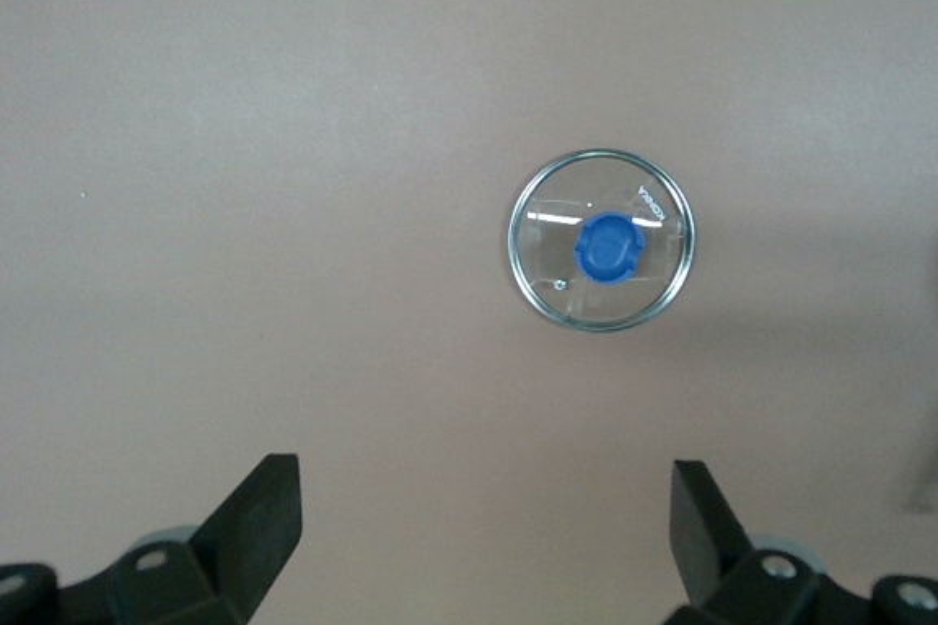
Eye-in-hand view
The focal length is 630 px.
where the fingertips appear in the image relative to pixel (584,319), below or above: below
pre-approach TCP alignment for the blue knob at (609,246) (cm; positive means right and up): +8.1, +3.8
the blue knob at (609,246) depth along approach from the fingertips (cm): 38.2
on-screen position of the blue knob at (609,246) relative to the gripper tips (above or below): above
